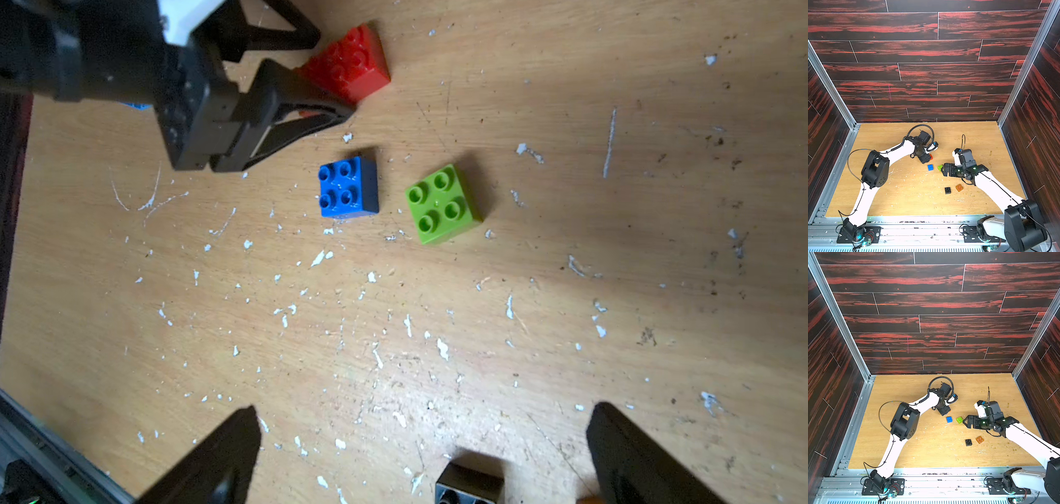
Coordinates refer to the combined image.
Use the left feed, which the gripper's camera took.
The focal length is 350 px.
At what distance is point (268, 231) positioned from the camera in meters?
0.27

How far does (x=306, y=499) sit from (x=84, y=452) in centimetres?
30.5

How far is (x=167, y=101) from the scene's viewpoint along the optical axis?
18.0cm

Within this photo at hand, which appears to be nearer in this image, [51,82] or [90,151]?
[51,82]

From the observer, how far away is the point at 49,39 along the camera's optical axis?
14.2 cm

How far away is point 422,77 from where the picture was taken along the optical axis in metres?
0.21

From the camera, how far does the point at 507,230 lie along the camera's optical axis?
0.19m

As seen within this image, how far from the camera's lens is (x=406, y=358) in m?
0.21

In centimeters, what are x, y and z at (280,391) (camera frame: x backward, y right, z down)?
(-25.9, -8.8, 9.3)

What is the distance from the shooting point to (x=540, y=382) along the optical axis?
0.584 ft

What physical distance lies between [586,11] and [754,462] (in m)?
0.20

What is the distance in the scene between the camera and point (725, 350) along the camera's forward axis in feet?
0.47

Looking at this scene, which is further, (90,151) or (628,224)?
(90,151)

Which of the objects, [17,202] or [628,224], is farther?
[17,202]

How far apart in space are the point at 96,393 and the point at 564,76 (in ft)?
1.66

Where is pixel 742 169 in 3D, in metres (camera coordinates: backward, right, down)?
(-0.141, 0.144, -0.033)

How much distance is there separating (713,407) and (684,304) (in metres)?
0.04

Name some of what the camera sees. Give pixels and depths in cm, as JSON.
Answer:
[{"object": "square blue brick", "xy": [346, 189], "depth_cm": 20.7}]
